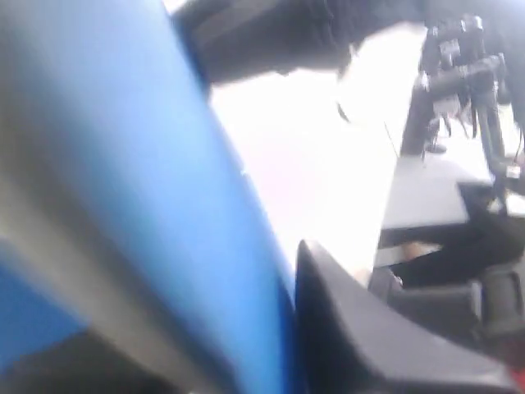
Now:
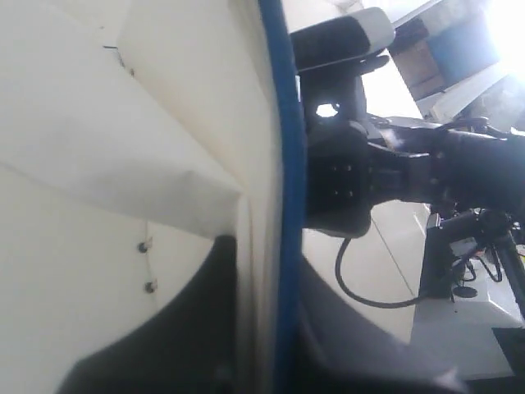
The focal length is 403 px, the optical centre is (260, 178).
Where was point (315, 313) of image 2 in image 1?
on the gripper
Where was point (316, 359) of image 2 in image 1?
on the gripper
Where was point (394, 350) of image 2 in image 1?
on the gripper
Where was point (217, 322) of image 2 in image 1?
on the gripper
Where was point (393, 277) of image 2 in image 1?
[378, 134]
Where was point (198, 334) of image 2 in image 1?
on the gripper
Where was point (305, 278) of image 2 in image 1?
on the gripper
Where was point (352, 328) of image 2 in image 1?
on the gripper
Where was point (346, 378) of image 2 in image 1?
on the gripper
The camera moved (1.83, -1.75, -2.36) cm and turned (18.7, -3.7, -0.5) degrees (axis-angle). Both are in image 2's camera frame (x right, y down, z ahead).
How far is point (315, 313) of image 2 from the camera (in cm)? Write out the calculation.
Match in image 1: it moves with the camera, so can't triangulate
Depth by eye ~ 7.6 cm
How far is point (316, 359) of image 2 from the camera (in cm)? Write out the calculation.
Match in image 1: it moves with the camera, so can't triangulate
Depth by eye ~ 5.9 cm
